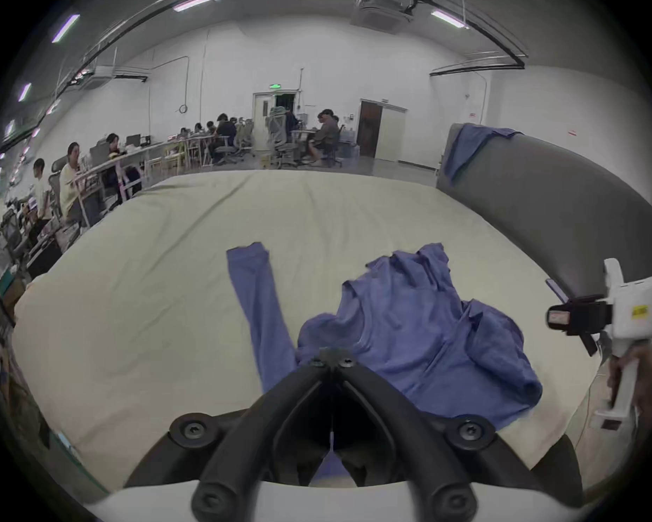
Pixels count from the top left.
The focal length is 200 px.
Query: Calculate the distance from the spot at pixel (374,149) to the spot at pixel (243,143). Use meters. Tell me briefly.
Result: About 4.46 metres.
Query: is the camera less than 0.37 metres away from the spot at pixel (300,197)
Result: no
Query: How far away does the spot at pixel (384,144) sit from the point where this was shot (meters)? Tell me briefly.
Result: Estimated at 6.17 metres.
Query: I want to know how far the spot at pixel (374,149) is from the camera. Use meters. Tell me briefly.
Result: Estimated at 6.29 metres.
Query: Range to the spot at pixel (272,123) (meters)? Tell me briefly.
Result: 2.99 metres or so.
Query: From the spot at pixel (329,258), how far is the spot at pixel (247,300) (meters)? Tell me briefly.
Result: 0.20 metres or so.
Query: I want to know how far the spot at pixel (243,143) is from the camera. Use meters. Tell me briefly.
Result: 4.29 metres from the camera.
